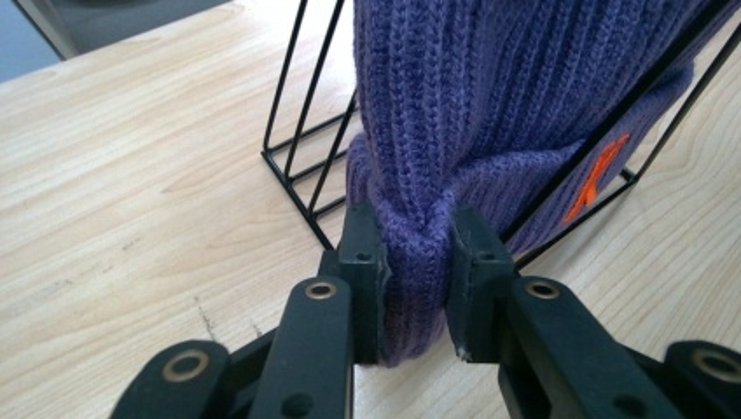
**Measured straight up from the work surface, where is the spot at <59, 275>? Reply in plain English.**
Its height is 0.0 cm.

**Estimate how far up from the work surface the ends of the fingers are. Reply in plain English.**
The drop is 9.9 cm.

